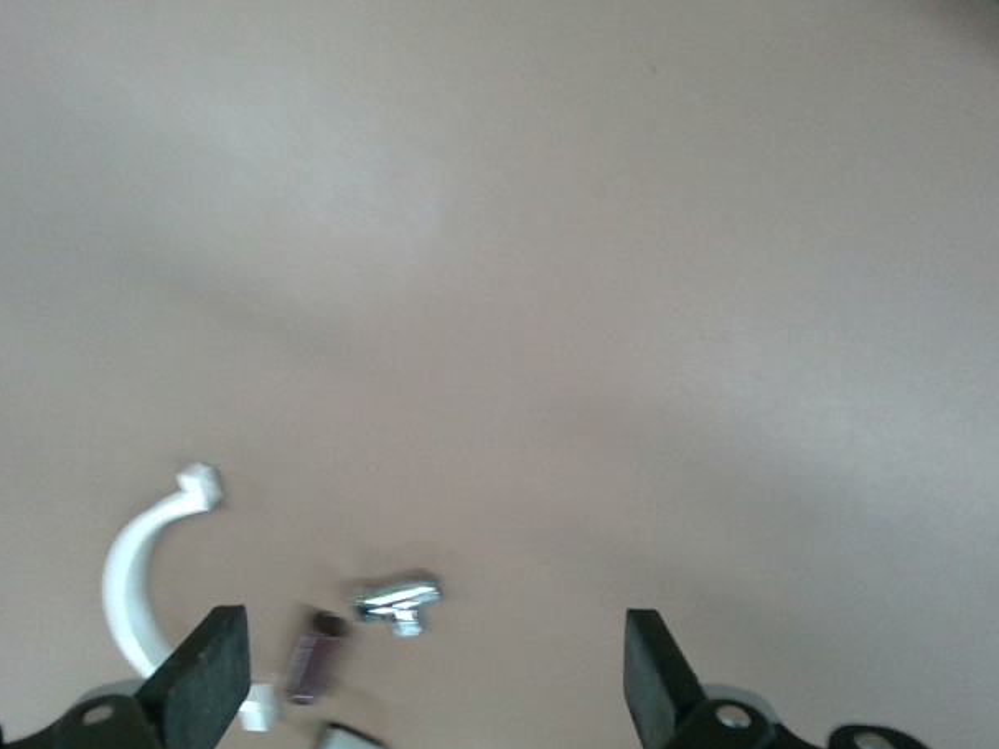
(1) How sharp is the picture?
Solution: Blurry and a bit grainy.
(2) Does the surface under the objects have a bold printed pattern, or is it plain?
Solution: It is plain, with only soft patches of light and shade on it.
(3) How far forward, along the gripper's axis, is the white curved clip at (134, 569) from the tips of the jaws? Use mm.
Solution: I'd say 297 mm.
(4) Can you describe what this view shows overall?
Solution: A mostly empty beige surface fills the view, with two black gripper fingers at the bottom edge. A few small items lie towards the lower left, including a white curved piece, a shiny silver clip and a dark purplish-brown block-like object.
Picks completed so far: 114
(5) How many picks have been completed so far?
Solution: So far, 114 picks have been completed.
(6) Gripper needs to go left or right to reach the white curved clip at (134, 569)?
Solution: Left, judging by the image.
